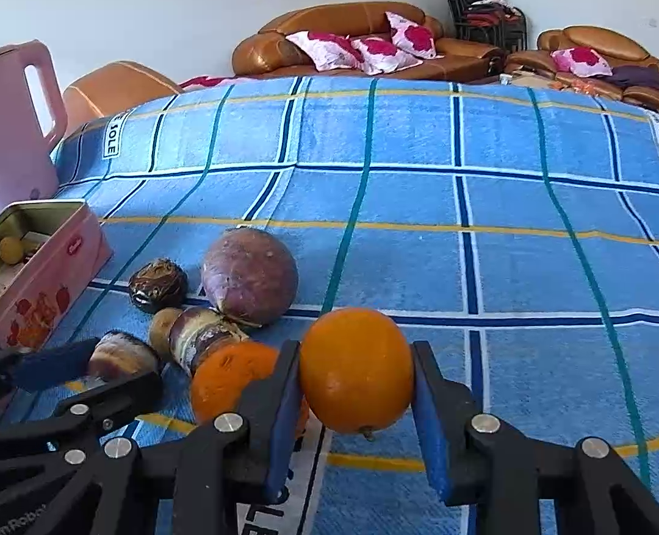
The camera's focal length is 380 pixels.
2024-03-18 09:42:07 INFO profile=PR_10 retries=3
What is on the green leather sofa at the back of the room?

The sofa is brown, not green; it has pink and white cushions on it.

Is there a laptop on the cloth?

No, there isn't.

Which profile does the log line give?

PR_10

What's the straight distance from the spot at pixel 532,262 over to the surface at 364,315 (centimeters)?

14.7

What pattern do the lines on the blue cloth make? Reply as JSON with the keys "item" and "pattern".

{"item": "blue cloth", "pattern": "plaid"}

